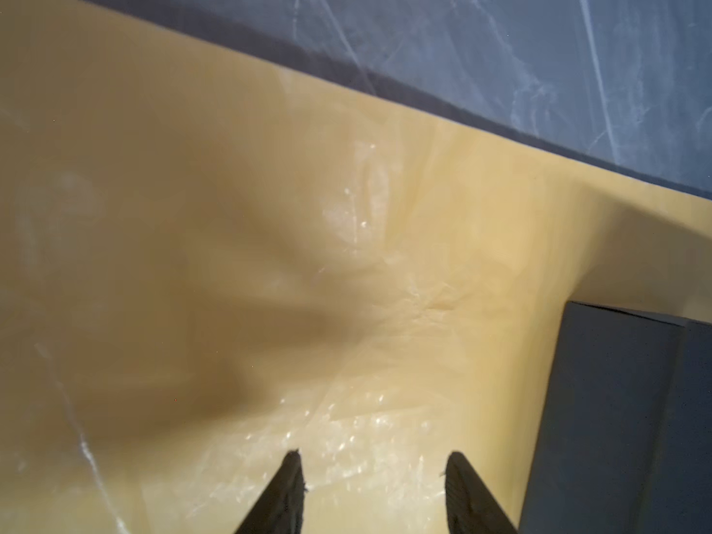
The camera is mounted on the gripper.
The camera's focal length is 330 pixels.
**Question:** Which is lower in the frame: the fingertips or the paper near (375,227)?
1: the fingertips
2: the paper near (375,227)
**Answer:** 1

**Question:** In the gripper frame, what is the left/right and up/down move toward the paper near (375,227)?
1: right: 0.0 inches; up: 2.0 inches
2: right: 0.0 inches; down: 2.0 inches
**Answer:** 1

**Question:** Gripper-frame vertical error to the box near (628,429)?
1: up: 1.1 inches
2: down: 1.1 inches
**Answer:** 2

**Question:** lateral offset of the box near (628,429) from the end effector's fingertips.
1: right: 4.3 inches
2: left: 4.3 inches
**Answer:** 1

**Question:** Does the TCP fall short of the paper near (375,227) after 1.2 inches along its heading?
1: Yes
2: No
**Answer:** 1

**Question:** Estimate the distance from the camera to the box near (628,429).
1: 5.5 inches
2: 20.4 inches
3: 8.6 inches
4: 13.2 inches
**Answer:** 1

